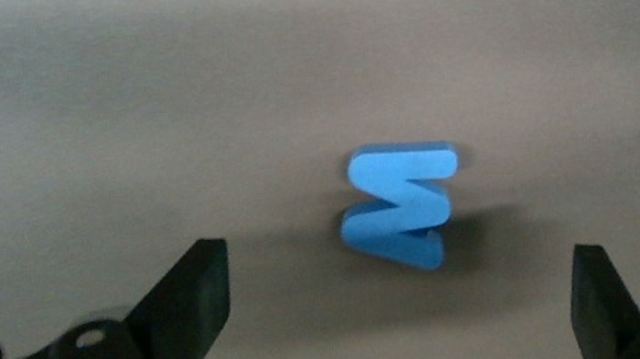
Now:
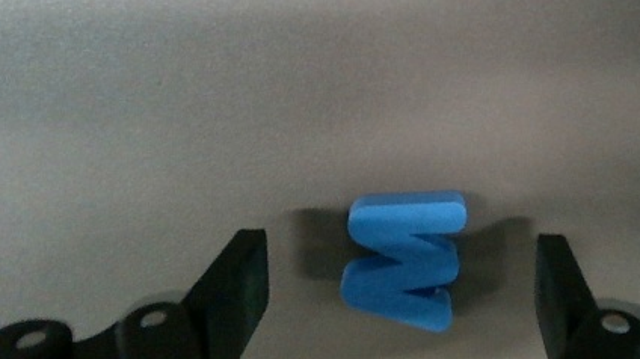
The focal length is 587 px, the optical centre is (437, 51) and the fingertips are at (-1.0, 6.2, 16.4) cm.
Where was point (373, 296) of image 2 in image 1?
[368, 236]
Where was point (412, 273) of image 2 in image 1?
[406, 216]
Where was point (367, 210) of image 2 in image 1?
[364, 158]
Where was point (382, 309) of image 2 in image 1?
[377, 248]
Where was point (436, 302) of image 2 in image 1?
[429, 242]
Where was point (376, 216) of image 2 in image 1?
[372, 163]
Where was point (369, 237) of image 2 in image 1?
[365, 182]
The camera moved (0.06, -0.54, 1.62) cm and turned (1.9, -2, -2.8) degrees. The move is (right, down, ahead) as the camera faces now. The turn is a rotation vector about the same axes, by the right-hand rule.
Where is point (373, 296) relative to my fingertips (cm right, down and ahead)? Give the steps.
In image 1: (368, 236)
Lens distortion: small
Without the rotation = (368, 236) rotated by (-1.9, 2, 2.8) degrees = (379, 254)
Shift in y = 254 − 296 = -42 px
Pixels from centre = 254 − 51 = 203 px
Depth = (focal length × move down − pixels from centre × move ahead) / shift = (587 × (-0.54) − 203 × 1.62) / (-42) = (-316.98 − 328.86) / (-42) = -645.84 / (-42) = 15.4 cm
Right of the camera = (x − centre x) × depth / focal length = (373 − 437) × 15.4 / 587 = -1.7 cm
Down from the camera = (y − centre y) × depth / focal length = (296 − 51) × 15.4 / 587 = 6.4 cm
Offset = (right, down, depth) − fingertips = (-1.7, 6.4, 15.4) − (-1.0, 6.2, 16.4) = (-0.7, 0.2, -1.0) cm
If I closed now, would that point be between the fingertips? yes
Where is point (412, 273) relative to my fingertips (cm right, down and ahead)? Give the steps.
In image 1: (406, 216)
Lens distortion: small
Without the rotation = (406, 216) rotated by (-1.9, 2, 2.8) degrees = (418, 236)
Shift in y = 236 − 273 = -37 px
Pixels from centre = 236 − 51 = 185 px
Depth = (focal length × move down − pixels from centre × move ahead) / shift = (587 × (-0.54) − 185 × 1.62) / (-37) = (-316.98 − 299.7) / (-37) = -616.68 / (-37) = 16.7 cm
Right of the camera = (x − centre x) × depth / focal length = (412 − 437) × 16.7 / 587 = -0.7 cm
Down from the camera = (y − centre y) × depth / focal length = (273 − 51) × 16.7 / 587 = 6.3 cm
Offset = (right, down, depth) − fingertips = (-0.7, 6.3, 16.7) − (-1.0, 6.2, 16.4) = (0.3, 0.1, 0.3) cm
If I closed now, would that point be between the fingertips? yes
